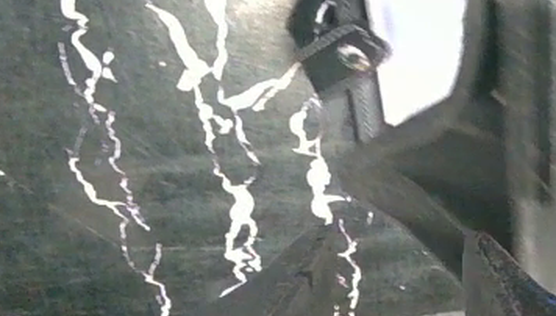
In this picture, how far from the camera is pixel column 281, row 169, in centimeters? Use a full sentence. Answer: The depth of pixel column 281, row 169 is 28.0 cm.
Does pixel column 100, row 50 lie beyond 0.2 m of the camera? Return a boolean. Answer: True
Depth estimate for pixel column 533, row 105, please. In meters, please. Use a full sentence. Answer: From the lens, pixel column 533, row 105 is about 0.111 m away.
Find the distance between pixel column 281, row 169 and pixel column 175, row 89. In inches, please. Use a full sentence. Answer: Pixel column 175, row 89 lies at a distance from pixel column 281, row 169 of about 2.1 in.
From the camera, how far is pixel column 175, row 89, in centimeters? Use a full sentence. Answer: From where the picture was taken, pixel column 175, row 89 is about 25.8 cm away.
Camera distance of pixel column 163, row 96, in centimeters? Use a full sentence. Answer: The distance between the lens and pixel column 163, row 96 is 25.9 cm.
